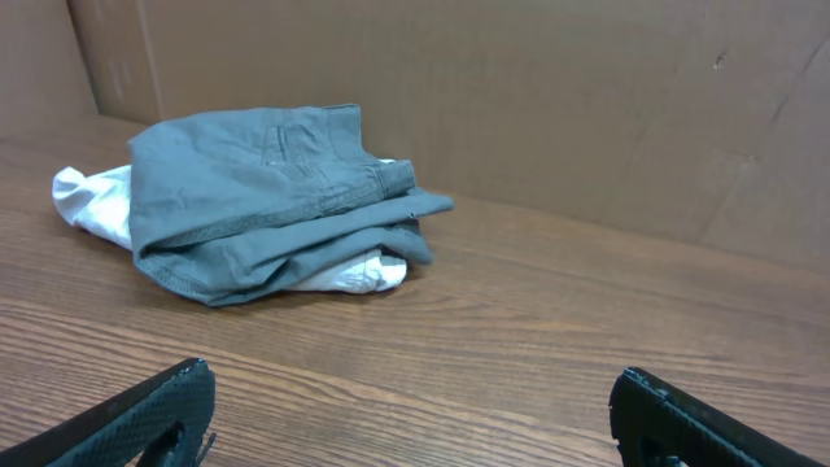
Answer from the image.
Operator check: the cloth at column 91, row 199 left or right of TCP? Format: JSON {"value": "left"}
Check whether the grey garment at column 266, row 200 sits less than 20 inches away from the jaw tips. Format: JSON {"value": true}
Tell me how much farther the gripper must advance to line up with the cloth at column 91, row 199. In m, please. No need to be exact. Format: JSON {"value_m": 0.27}
